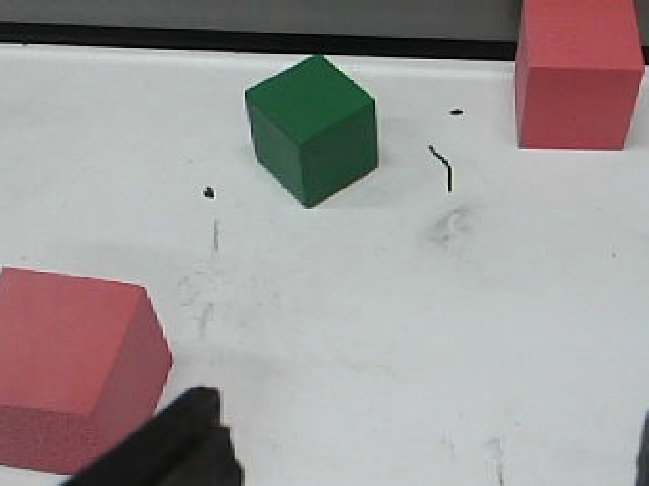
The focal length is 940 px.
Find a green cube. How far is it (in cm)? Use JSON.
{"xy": [311, 127], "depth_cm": 45.2}
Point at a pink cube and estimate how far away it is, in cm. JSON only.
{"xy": [50, 366], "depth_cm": 35.4}
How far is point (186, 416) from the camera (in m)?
0.105
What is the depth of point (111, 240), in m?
0.465
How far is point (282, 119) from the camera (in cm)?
45.4
